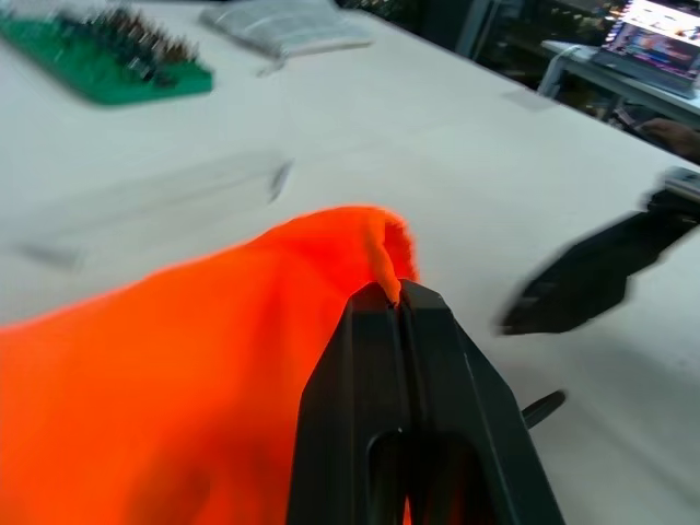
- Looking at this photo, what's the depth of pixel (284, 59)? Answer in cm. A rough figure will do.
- 48 centimeters
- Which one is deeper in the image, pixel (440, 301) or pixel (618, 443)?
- pixel (618, 443)
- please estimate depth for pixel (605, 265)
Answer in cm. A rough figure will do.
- 16 centimeters
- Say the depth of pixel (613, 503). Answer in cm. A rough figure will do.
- 16 centimeters
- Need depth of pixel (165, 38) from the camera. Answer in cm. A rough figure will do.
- 37 centimeters
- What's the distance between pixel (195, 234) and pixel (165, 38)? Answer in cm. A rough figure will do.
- 25 centimeters
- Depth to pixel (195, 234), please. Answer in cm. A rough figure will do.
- 22 centimeters
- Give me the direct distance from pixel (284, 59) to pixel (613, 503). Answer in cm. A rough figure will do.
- 49 centimeters
